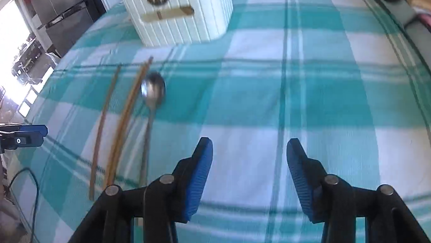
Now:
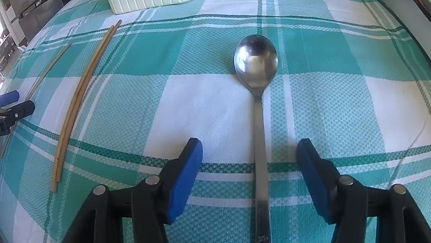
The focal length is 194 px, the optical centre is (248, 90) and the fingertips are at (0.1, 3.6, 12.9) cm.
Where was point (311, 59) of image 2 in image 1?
[329, 112]
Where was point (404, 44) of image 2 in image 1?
[422, 86]
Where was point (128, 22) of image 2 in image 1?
[160, 59]
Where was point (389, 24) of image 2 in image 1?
[409, 61]
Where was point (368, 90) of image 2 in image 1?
[376, 141]
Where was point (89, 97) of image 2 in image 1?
[130, 139]
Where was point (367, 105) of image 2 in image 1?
[373, 158]
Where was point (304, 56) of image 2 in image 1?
[323, 109]
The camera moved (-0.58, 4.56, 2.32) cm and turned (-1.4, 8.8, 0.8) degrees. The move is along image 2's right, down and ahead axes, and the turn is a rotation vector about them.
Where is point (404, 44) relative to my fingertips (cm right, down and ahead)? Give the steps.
Match in image 1: (422, 86)
Lens distortion: too large to triangulate
Estimated depth ~ 18.8 cm
Right of the camera ~ 20.5 cm
Down from the camera ~ -6.1 cm
Offset = (right, down, depth) - fingertips = (20.5, -6.1, 18.8) - (0.1, 3.6, 12.9) = (20.4, -9.7, 5.9) cm
Is that point where the fingertips would close? no
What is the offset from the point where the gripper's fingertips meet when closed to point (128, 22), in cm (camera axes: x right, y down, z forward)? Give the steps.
Match in image 1: (160, 59)
Lens distortion: too large to triangulate
Estimated depth ~ 22.5 cm
Right of the camera ~ -17.0 cm
Down from the camera ~ -9.7 cm
Offset = (right, down, depth) - fingertips = (-17.0, -9.7, 22.5) - (0.1, 3.6, 12.9) = (-17.1, -13.3, 9.6) cm
Is that point where the fingertips would close? no
